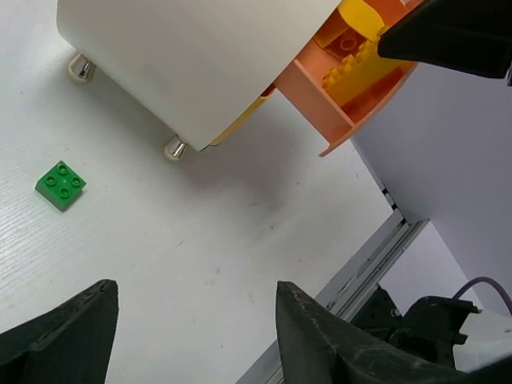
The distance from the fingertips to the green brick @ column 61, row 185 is 275 mm.
